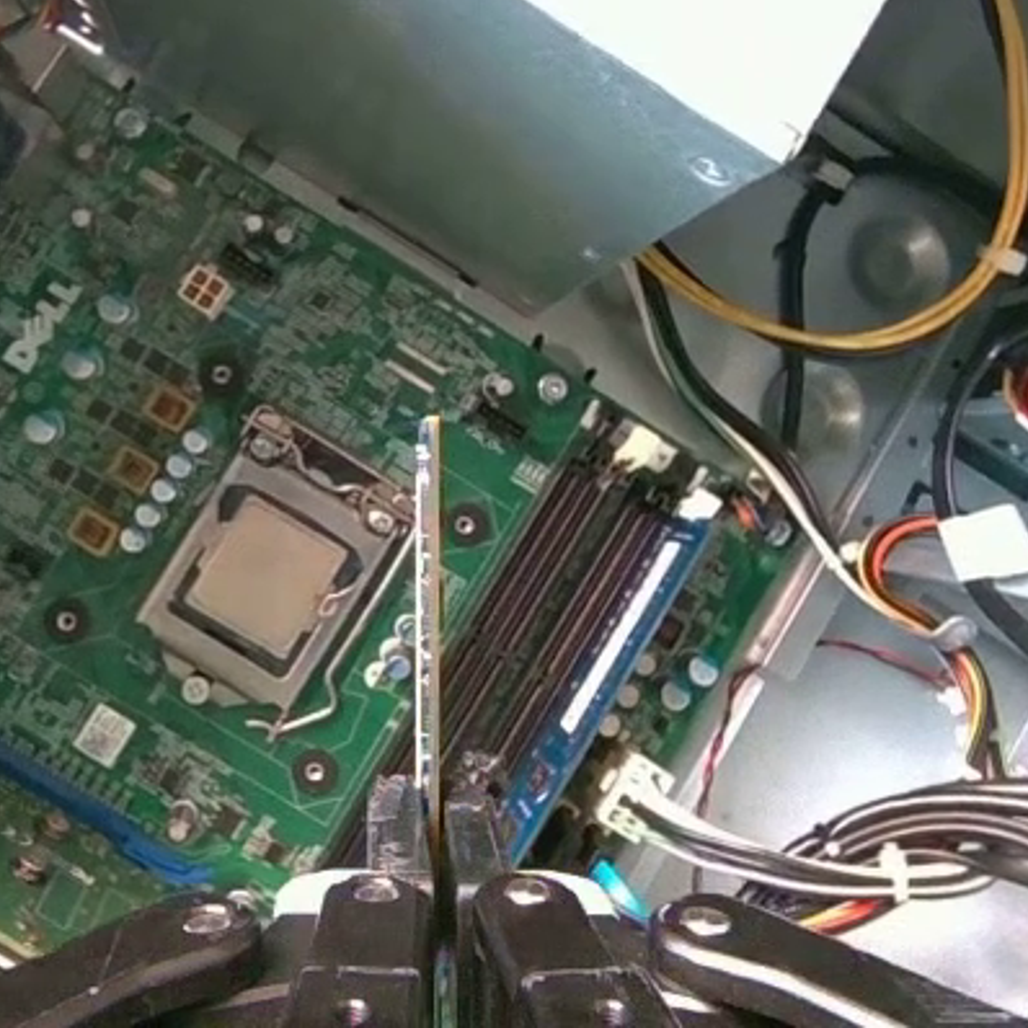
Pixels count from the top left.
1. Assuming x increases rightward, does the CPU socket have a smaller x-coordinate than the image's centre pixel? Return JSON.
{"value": "yes"}
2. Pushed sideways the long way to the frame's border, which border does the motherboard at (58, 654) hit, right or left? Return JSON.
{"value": "right"}
